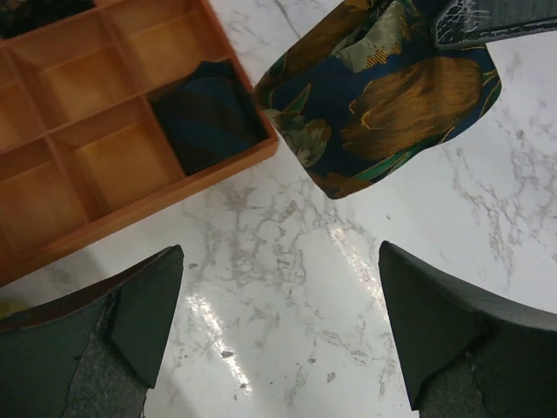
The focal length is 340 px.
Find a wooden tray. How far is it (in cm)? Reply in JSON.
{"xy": [131, 210], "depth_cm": 28.4}
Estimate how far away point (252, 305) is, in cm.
33.1
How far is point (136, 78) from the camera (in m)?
0.314
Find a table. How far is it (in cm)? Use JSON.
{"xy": [287, 288], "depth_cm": 33.7}
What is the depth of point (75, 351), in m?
0.073
